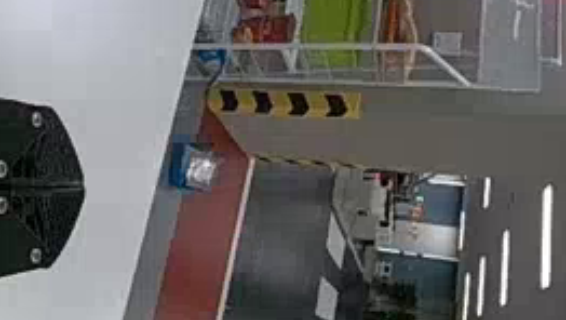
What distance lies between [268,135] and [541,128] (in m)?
1.379

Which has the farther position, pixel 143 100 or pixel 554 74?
pixel 554 74

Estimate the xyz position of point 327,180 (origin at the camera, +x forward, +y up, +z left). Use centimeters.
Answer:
(645.9, -28.6, -58.4)

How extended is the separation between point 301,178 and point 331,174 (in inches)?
68.16

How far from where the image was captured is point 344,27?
168.0 cm

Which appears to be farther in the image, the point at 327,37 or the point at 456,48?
the point at 456,48

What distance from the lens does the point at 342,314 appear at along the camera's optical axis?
884.1 cm

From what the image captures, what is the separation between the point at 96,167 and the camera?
0.424 m

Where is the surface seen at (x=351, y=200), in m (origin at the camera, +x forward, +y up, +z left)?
(7.350, -0.625, -1.030)

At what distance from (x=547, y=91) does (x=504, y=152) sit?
1.472 feet

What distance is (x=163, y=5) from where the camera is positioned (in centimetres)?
51.7

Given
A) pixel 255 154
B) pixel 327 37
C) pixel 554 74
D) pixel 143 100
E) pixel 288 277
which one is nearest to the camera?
pixel 143 100

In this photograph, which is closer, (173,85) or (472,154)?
(173,85)

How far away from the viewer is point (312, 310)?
6239mm

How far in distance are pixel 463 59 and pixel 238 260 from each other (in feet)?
6.600

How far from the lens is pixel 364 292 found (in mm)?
11491

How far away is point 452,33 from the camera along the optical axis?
2342 mm

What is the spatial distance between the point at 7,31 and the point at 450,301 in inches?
492.57

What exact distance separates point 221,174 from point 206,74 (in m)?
1.149

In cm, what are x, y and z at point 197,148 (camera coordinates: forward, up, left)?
(228.5, 5.7, 42.3)

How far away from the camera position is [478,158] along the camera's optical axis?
2.605 m

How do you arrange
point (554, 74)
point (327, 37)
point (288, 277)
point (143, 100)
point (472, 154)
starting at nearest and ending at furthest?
1. point (143, 100)
2. point (327, 37)
3. point (554, 74)
4. point (472, 154)
5. point (288, 277)

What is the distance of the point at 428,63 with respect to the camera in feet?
7.326
